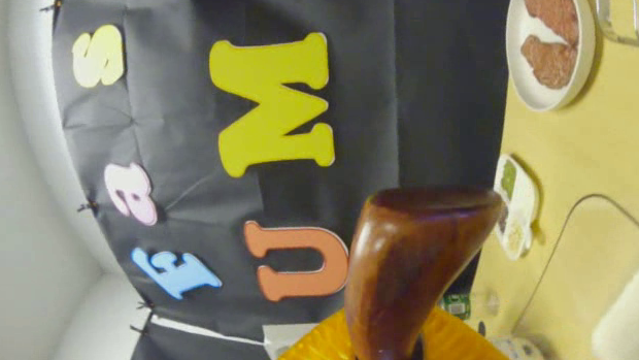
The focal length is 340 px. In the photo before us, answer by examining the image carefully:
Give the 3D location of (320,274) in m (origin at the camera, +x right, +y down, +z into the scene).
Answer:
(-0.006, 0.323, 0.961)

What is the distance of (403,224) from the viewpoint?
0.068m

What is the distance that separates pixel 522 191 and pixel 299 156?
0.550 meters

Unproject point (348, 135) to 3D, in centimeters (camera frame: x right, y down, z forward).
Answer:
(6.9, -12.1, 78.7)

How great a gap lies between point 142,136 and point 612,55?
105.9 cm

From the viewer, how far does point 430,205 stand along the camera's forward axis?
0.070m

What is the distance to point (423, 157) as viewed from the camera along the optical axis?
0.778 m

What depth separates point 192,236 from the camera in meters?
0.990

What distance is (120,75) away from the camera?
80.7 cm

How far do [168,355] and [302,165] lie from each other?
1.055 m

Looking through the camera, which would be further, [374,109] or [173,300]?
[173,300]

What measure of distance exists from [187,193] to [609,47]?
3.301 feet

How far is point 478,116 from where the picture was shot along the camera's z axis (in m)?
0.705

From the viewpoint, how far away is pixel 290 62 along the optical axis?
0.734 metres

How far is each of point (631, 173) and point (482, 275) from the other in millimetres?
563

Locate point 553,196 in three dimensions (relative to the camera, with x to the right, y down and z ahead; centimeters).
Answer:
(30.4, 2.8, 35.4)

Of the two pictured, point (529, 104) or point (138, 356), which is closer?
point (529, 104)

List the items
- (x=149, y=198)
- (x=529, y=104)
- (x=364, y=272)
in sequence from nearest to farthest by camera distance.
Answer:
(x=364, y=272), (x=529, y=104), (x=149, y=198)

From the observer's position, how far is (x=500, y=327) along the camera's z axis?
1.729 ft

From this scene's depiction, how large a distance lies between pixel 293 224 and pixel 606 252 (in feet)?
2.558

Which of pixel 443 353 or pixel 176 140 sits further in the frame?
pixel 176 140

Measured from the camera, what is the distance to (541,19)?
0.312 meters

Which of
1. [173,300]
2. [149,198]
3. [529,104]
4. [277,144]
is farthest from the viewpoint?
[173,300]
